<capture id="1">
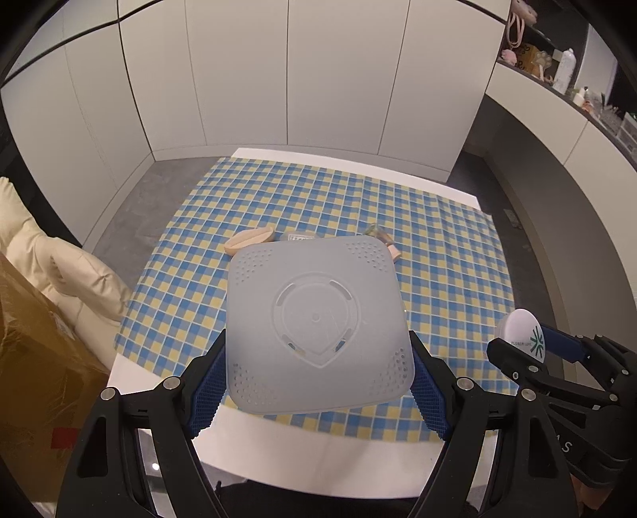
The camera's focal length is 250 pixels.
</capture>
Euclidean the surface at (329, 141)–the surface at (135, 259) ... 108.2 cm
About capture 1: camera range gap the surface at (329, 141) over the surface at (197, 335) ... 85.3 cm
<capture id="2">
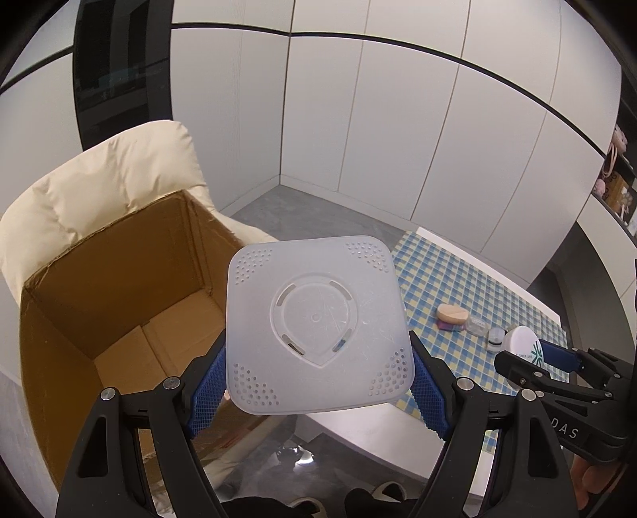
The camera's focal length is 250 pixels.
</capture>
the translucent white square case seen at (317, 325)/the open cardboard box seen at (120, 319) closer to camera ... The translucent white square case
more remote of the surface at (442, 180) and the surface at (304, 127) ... The surface at (304, 127)
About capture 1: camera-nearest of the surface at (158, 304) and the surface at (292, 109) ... The surface at (158, 304)
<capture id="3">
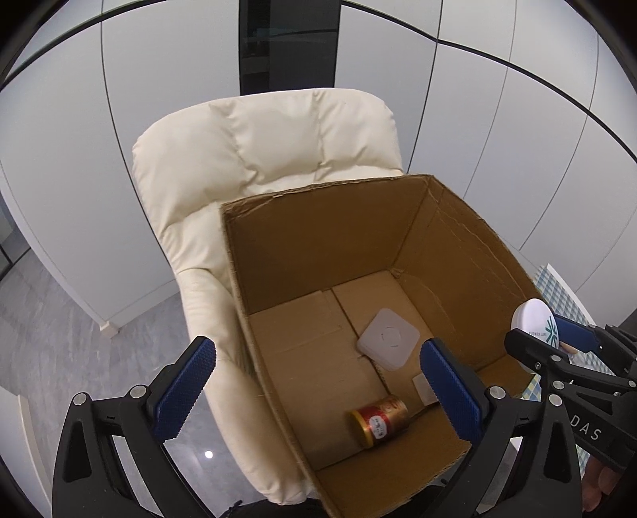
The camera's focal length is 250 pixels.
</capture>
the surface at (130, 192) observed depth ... 53.3 cm
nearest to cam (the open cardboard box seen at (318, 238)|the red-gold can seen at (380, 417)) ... The red-gold can
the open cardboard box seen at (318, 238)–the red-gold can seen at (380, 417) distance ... 24.1 cm
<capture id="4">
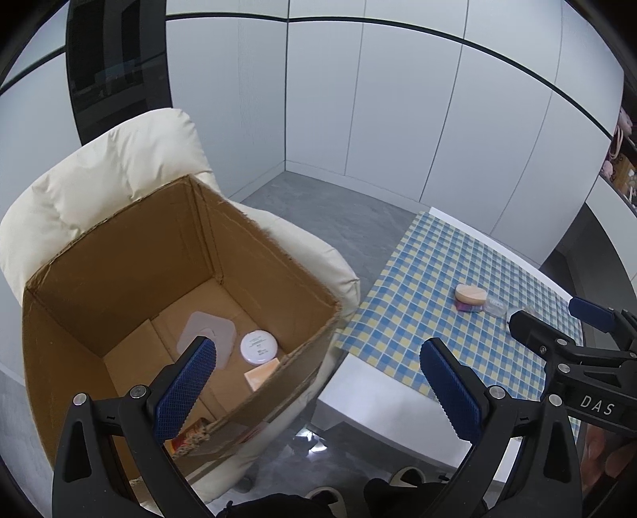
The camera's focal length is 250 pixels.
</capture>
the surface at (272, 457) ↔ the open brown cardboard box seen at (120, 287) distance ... 61.4 cm
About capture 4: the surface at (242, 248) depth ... 29.0 cm
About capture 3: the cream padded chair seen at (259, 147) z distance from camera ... 37.2 cm
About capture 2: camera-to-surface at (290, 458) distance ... 56.7 cm
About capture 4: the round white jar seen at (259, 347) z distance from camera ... 34.6 cm
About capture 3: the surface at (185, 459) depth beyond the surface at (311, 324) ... 12.5 cm
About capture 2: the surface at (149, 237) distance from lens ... 29.3 cm
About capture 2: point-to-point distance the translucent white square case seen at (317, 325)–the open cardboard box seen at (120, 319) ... 40.3 cm
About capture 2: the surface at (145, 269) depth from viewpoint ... 31.5 cm
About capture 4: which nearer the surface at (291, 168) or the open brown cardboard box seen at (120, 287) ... The open brown cardboard box seen at (120, 287)
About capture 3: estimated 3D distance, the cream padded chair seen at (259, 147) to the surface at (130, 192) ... 47.0 cm
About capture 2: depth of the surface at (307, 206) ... 144.7 cm
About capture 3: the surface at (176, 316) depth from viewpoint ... 83.2 cm
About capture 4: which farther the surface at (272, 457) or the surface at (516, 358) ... The surface at (272, 457)
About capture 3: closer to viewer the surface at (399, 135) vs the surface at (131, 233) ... The surface at (131, 233)
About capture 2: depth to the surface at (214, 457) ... 24.0 cm
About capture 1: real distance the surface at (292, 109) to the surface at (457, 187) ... 101.4 cm
